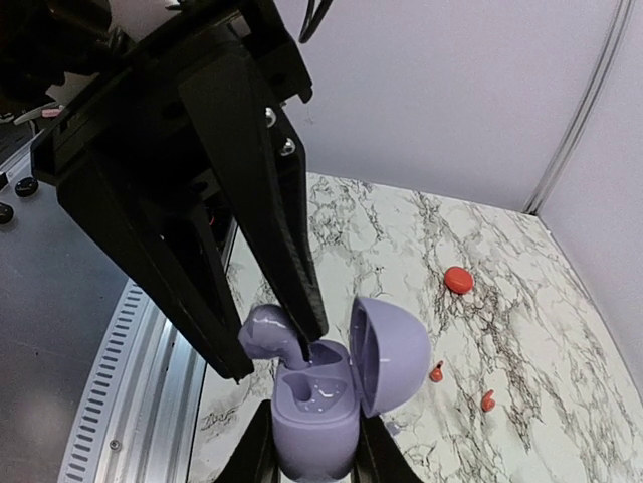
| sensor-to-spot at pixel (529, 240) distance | 66.4 cm |
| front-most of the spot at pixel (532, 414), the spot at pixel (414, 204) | the spot at pixel (532, 414) |
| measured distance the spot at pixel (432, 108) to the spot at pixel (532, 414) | 59.7 cm |
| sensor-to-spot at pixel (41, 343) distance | 30.9 cm |
